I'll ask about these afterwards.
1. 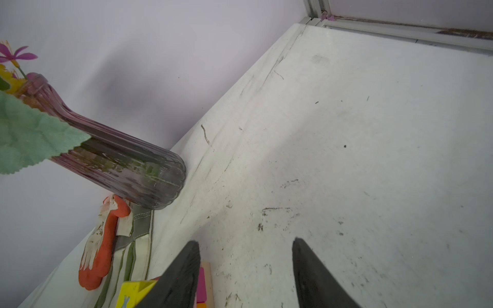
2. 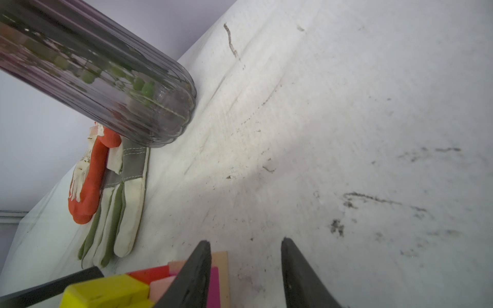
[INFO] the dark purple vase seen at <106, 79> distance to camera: 5.7 inches
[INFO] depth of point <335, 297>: 3.5 inches
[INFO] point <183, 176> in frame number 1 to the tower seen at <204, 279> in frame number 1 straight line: 6.5 inches
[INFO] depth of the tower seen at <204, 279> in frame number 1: 7.4 inches
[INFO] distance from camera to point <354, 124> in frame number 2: 4.3 inches
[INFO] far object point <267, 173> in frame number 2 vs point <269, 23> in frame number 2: point <269, 23> in frame number 2
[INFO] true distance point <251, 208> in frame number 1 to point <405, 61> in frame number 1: 9.1 inches
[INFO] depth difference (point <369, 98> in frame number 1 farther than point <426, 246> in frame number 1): 2.8 inches
